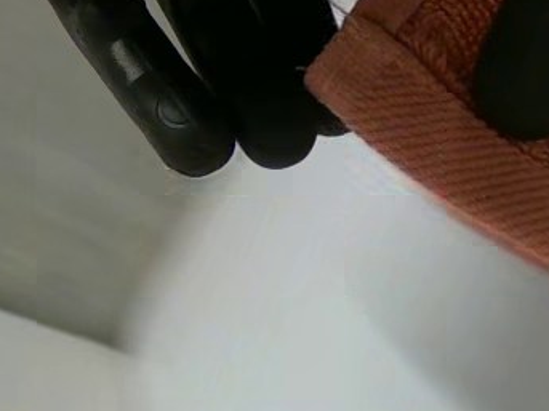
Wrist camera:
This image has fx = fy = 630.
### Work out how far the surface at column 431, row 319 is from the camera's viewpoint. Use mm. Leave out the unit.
330

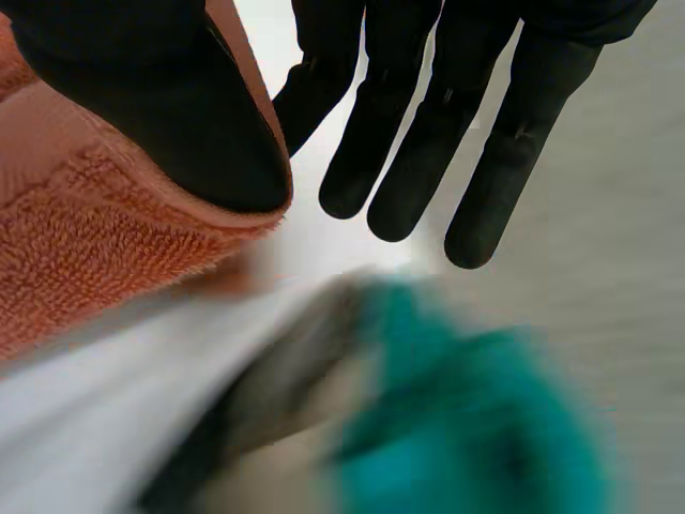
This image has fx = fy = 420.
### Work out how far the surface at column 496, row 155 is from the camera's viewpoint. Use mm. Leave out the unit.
120

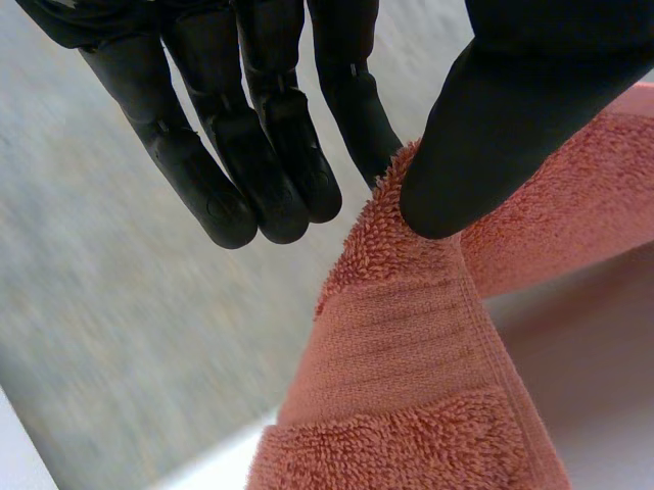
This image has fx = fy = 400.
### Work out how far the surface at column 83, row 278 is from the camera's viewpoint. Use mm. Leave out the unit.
496

